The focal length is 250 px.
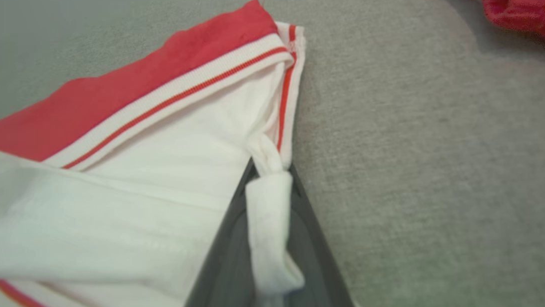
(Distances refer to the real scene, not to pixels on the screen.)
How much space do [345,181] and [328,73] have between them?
56 mm

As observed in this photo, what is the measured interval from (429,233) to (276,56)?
0.289 feet

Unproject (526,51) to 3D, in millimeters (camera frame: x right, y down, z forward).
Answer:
(115, -46, 104)

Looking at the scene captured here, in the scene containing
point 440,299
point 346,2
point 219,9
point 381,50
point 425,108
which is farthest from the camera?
point 219,9

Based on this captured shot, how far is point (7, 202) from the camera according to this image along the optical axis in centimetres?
9.8

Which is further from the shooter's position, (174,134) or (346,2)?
(346,2)

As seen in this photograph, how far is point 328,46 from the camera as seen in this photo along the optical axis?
127 millimetres

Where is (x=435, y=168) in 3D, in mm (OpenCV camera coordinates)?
(57, 5, 85)

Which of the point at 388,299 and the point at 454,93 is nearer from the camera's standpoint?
the point at 388,299

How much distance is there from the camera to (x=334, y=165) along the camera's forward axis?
92 mm

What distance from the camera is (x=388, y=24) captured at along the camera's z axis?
129mm

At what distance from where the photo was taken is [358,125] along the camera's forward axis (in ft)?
0.324

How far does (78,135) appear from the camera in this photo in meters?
0.113

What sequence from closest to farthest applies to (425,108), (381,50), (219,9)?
(425,108) → (381,50) → (219,9)

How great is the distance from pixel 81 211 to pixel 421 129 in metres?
0.135

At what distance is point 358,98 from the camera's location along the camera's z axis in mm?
106

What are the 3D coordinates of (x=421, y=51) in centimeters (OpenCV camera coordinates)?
(7.1, -4.9, 11.4)

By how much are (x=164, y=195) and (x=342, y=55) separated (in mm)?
104

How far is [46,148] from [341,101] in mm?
140

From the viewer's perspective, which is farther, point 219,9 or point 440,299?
point 219,9

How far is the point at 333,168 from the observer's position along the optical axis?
91mm

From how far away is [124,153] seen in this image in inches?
4.20

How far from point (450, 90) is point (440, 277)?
0.074m
